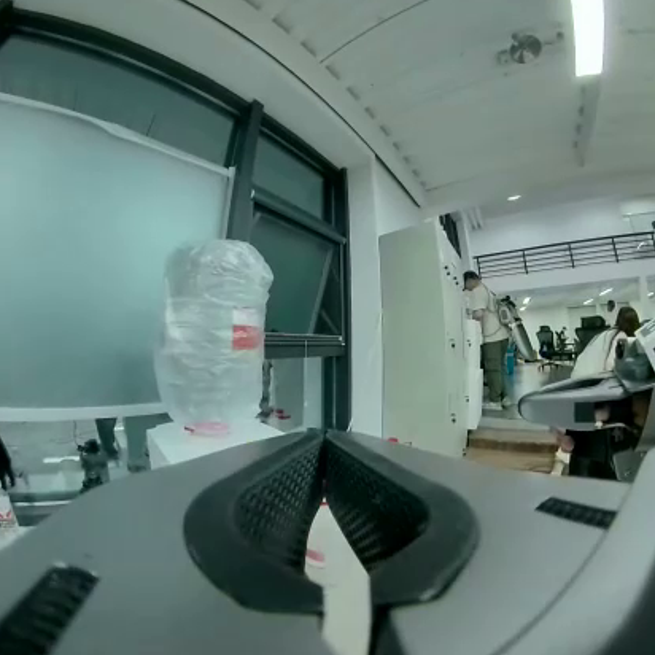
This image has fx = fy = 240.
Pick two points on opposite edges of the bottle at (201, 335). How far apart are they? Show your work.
Real size ≈ 24.3 cm
Endpoints: (162, 331), (264, 343)
Apparent size = √((264 − 162)² + (343 − 331)²) = 103 px
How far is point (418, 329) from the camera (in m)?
1.418
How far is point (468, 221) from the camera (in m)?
6.691
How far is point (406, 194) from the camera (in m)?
2.429
